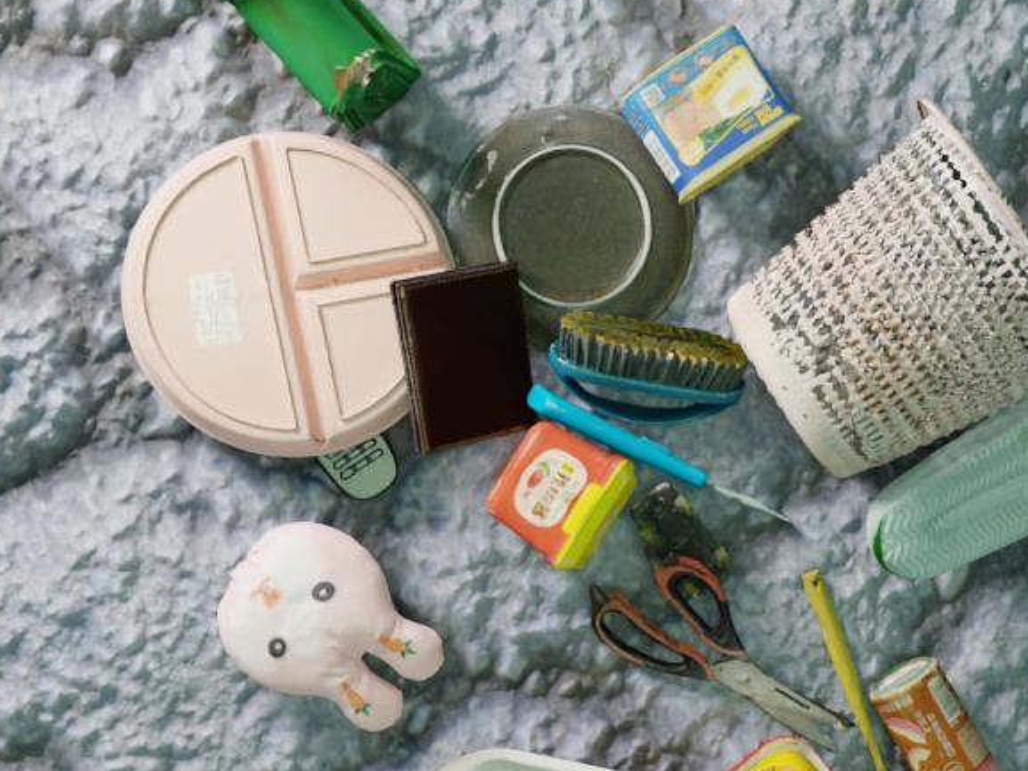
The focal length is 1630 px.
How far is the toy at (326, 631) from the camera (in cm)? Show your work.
Endpoints: (231, 571), (403, 710)
Real size ~ 15.7 cm
Apparent size = sqrt((403 - 231)**2 + (710 - 571)**2) = 221 px
Distance from the camera = focal length * real size / apparent size = 1630 * 15.7 / 221 = 115.8 cm
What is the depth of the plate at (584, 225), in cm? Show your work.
Endpoints: (490, 132), (659, 319)
Real size ~ 18.0 cm
Apparent size = sqrt((659 - 490)**2 + (319 - 132)**2) = 252 px
Distance from the camera = focal length * real size / apparent size = 1630 * 18.0 / 252 = 116.4 cm
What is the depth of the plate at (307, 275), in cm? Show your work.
Endpoints: (122, 265), (453, 265)
Real size ~ 22.9 cm
Apparent size = 453 - 122 = 331 px
Distance from the camera = focal length * real size / apparent size = 1630 * 22.9 / 331 = 112.8 cm
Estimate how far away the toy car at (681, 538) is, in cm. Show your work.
Endpoints: (646, 493), (722, 589)
Real size ~ 8.9 cm
Apparent size = sqrt((722 - 646)**2 + (589 - 493)**2) = 122 px
Distance from the camera = focal length * real size / apparent size = 1630 * 8.9 / 122 = 118.9 cm
